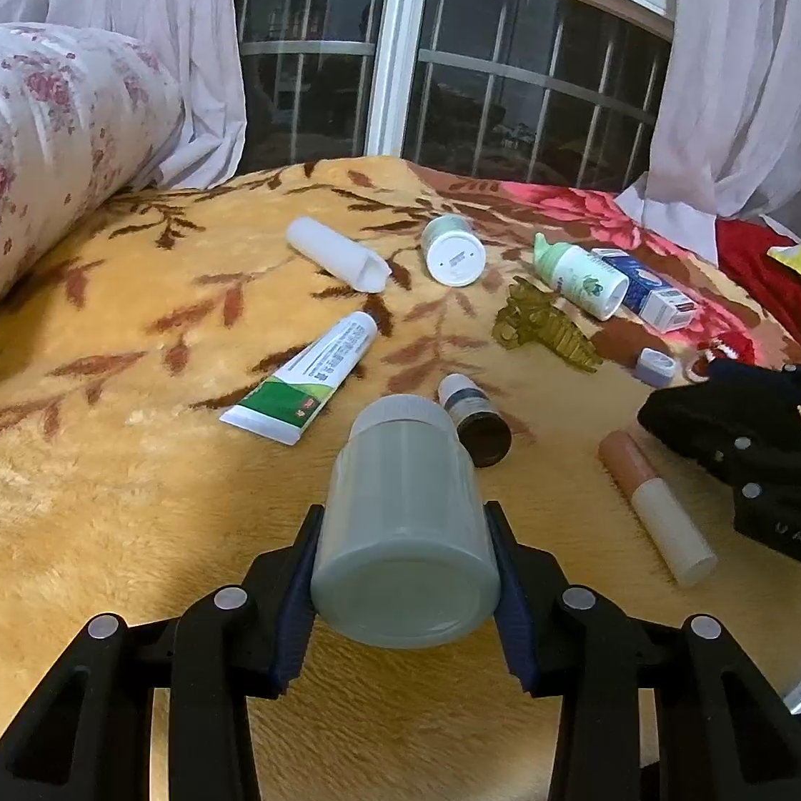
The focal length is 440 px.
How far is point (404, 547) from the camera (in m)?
0.080
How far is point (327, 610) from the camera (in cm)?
8.6
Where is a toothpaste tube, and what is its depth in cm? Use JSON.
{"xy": [308, 376], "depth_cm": 20.4}
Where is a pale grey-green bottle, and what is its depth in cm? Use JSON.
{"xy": [404, 490], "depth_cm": 9.3}
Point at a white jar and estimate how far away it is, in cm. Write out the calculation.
Pixel: (452, 251)
Edges: (423, 258), (481, 243)
Size in the image = sqrt((481 - 423)^2 + (258 - 243)^2) = 60 px
Actual size: about 4.6 cm
Depth = focal length * actual size / size in the image = 440 * 4.6 / 60 = 33.7 cm
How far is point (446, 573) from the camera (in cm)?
8.2
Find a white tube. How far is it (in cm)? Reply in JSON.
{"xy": [336, 254], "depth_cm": 29.6}
